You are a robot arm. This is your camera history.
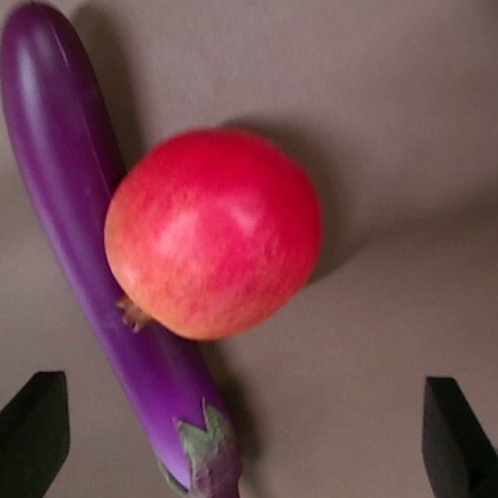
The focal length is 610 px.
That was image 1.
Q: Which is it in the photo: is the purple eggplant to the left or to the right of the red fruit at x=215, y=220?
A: left
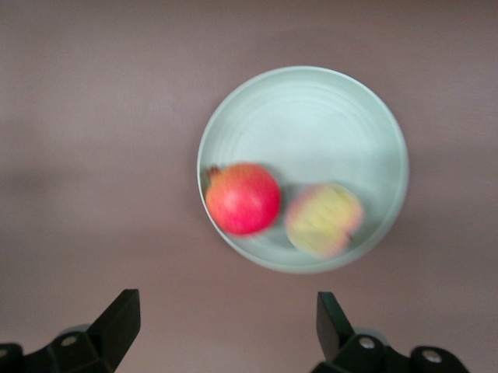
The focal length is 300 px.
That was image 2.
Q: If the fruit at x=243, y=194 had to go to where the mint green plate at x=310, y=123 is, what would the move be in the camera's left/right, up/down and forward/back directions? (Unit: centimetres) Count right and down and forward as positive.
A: [7.5, -7.9, 4.4]
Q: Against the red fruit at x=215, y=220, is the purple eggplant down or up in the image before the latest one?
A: up
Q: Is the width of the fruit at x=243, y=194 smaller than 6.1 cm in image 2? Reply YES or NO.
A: NO
